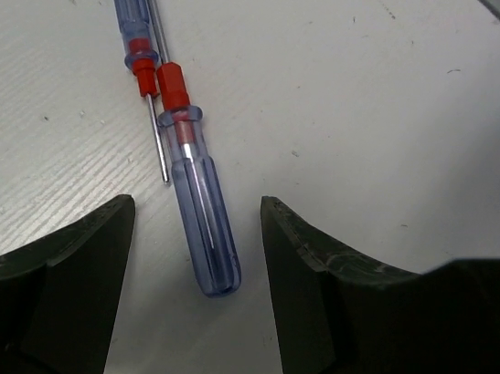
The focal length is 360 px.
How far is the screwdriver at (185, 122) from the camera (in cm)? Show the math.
Physical span ≈ 1.7 cm
Edges: (163, 128), (200, 119)
Span in pixels = √((200 − 163)² + (128 − 119)²) = 38 px
Distance from the camera = focal length × physical span ÷ span in pixels = 360 × 1.7 ÷ 38 = 16.1 cm
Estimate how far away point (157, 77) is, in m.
0.166
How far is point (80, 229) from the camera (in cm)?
10.5
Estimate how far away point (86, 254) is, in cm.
9.7
